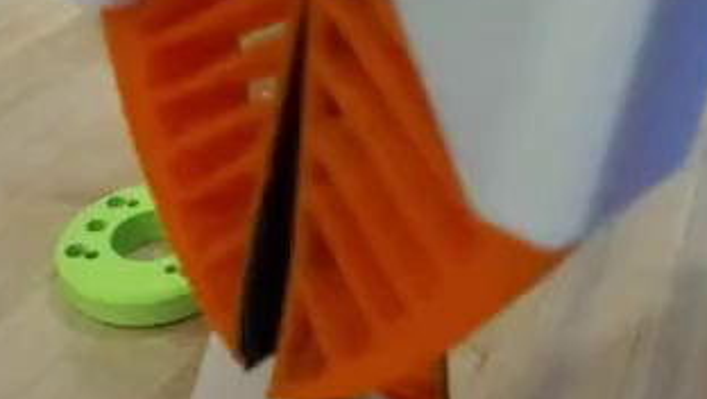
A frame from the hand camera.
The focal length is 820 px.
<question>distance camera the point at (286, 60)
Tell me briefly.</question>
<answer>Looks like 12.3cm.</answer>
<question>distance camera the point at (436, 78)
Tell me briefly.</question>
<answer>Looks like 9.5cm.</answer>
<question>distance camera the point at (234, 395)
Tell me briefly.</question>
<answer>Looks like 13.1cm.</answer>
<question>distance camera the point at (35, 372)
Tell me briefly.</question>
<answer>Looks like 37.2cm.</answer>
